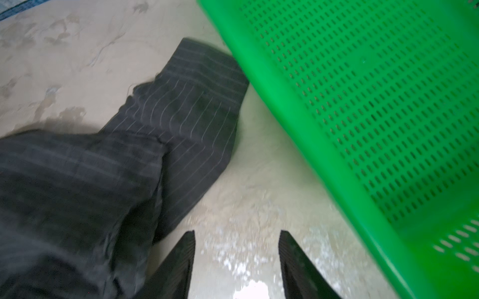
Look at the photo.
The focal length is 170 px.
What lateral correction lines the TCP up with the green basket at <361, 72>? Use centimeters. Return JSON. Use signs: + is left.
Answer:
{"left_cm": -13.2}
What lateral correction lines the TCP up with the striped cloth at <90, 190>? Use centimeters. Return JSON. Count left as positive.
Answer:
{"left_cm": 14.8}
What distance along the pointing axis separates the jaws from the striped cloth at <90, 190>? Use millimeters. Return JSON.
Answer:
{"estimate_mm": 75}
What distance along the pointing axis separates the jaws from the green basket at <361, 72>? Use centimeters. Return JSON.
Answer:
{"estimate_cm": 12.6}
